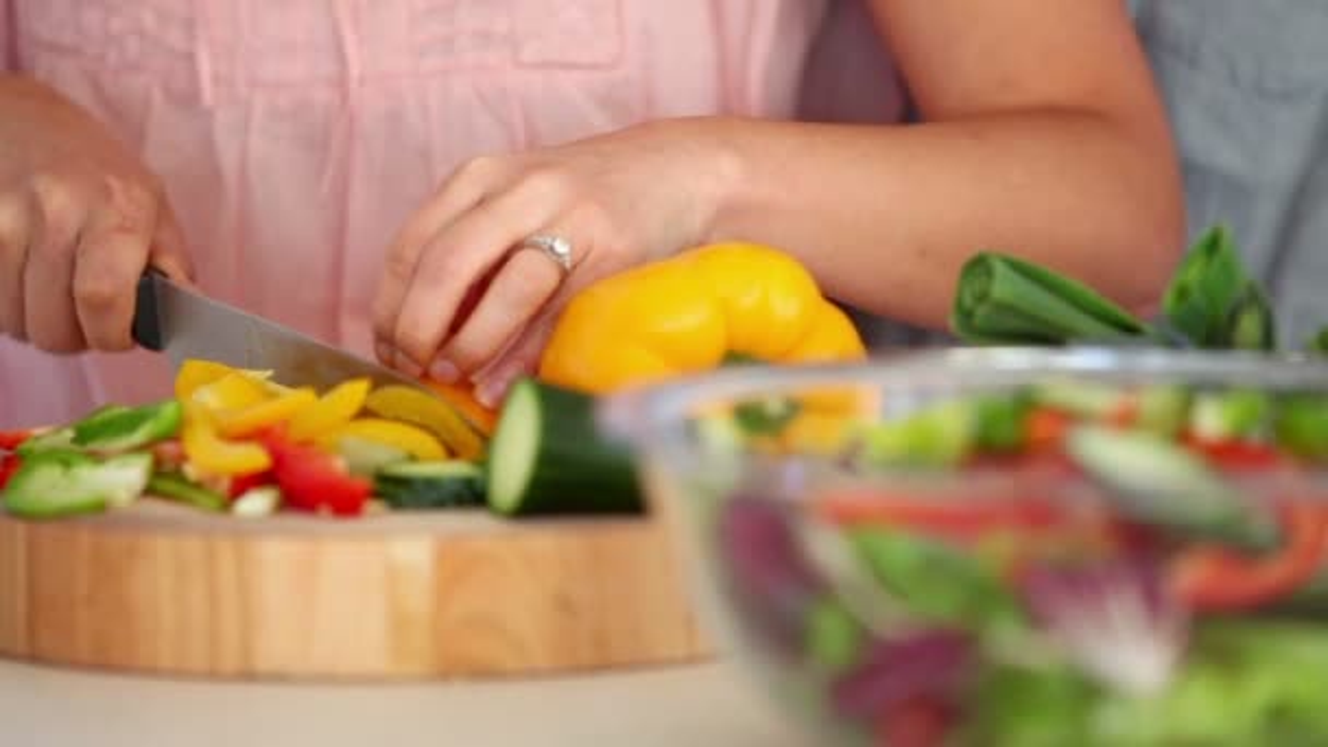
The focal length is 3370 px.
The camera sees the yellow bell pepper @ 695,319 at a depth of 113.3 centimetres.
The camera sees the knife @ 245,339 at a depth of 122.6 centimetres.
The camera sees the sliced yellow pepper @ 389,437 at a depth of 107.1 centimetres.
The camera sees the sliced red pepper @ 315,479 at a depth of 101.0 centimetres.
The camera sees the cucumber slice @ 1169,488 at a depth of 70.0 centimetres.
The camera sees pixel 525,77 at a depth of 152.3 centimetres.
